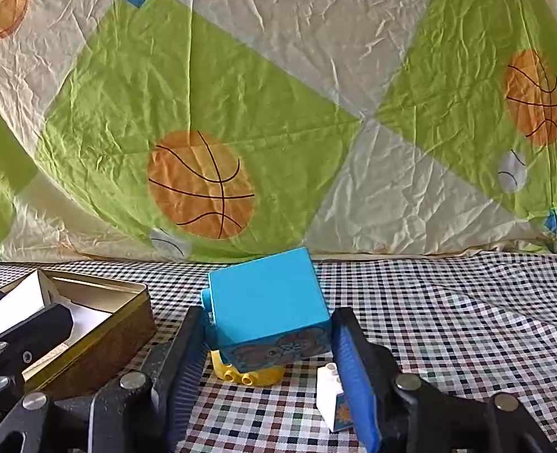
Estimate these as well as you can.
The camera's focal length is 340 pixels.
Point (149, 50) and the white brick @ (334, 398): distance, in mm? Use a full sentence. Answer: Measured in 3D, the distance from point (149, 50) to the white brick @ (334, 398) is 485 millimeters.
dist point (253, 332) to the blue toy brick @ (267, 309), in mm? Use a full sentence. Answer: The distance from point (253, 332) to the blue toy brick @ (267, 309) is 9 millimeters.
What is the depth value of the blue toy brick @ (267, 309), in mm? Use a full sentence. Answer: Along the camera's viewing axis, the blue toy brick @ (267, 309) is 111 millimeters out.
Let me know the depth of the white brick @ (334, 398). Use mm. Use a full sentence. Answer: The white brick @ (334, 398) has a depth from the camera of 196 millimeters.
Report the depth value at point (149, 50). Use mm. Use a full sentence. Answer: Seen from the camera, point (149, 50) lies at a depth of 426 millimeters.
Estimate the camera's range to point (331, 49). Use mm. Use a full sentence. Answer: From the look of it, point (331, 49) is 423 millimeters from the camera.
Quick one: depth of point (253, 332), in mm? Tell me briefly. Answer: In camera coordinates, point (253, 332) has a depth of 106 millimeters.
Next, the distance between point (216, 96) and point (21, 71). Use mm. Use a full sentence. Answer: A string stretched from point (216, 96) to point (21, 71) would measure 375 millimeters.
